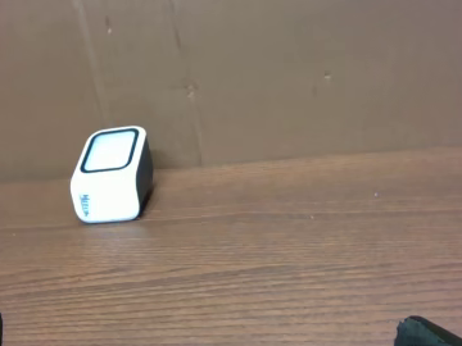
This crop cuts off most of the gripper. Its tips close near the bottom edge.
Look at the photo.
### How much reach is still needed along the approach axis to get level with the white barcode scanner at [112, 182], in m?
The forward distance from the fingertips along the approach axis to the white barcode scanner at [112, 182] is 0.398 meters.

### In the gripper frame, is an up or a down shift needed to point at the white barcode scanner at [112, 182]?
For pointing at the white barcode scanner at [112, 182], the required vertical shift in gripper coordinates is down.

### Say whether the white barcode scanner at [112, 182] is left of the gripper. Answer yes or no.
Yes

